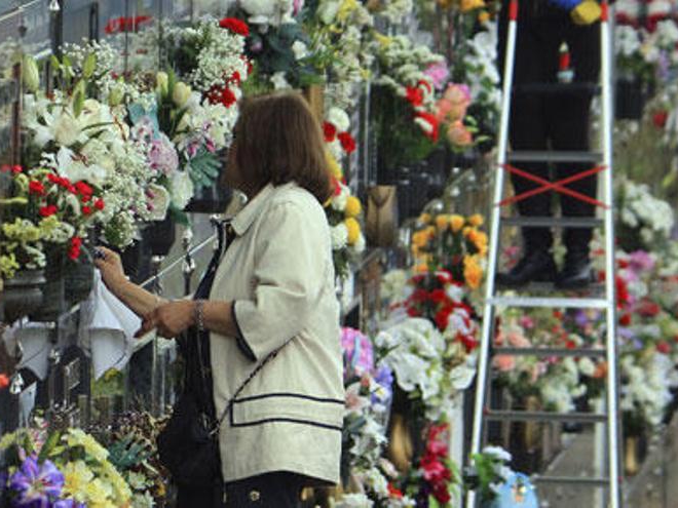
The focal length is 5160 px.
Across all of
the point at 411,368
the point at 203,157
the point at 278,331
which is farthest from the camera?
the point at 411,368

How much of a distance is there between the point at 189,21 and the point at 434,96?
7.11 m

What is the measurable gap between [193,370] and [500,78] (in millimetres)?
11557

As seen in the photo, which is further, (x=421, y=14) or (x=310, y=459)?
(x=421, y=14)

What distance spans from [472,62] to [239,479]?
12491 mm

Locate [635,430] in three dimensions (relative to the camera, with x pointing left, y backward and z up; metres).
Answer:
(-1.84, -32.00, -1.10)

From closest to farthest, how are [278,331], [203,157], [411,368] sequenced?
[278,331] → [203,157] → [411,368]

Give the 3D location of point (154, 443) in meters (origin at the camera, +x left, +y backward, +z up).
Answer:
(0.52, -14.50, -0.53)

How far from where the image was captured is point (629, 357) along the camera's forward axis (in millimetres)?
32217

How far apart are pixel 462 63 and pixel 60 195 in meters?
12.6

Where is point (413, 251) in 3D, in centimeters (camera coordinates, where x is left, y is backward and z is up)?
(-34, -2354, 1)

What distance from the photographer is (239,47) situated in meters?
15.2

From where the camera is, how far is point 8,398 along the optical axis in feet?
40.2

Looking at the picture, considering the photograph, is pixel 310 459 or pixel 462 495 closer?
pixel 310 459

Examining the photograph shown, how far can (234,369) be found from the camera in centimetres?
1210

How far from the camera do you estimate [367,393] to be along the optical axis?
18128mm

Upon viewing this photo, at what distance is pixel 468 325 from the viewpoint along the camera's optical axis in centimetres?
2265

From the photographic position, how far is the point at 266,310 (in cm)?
1182

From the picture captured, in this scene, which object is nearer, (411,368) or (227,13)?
(227,13)

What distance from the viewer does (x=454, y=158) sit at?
936 inches

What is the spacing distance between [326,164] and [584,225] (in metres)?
8.28

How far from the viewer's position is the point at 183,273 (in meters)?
15.7

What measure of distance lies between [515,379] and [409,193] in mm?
4294
